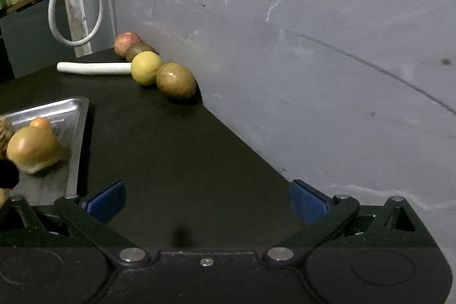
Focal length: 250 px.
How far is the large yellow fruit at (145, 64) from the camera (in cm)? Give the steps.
True size ≈ 5.5 cm
Opposite edges: (138, 82), (152, 51)
Size in the image = sqrt((152 - 138)^2 + (82 - 51)^2) = 34 px
Depth = focal length * true size / size in the image = 250 * 5.5 / 34 = 40.4 cm
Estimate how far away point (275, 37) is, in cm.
20.2
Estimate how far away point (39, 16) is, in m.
0.882
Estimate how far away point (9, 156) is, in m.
0.218
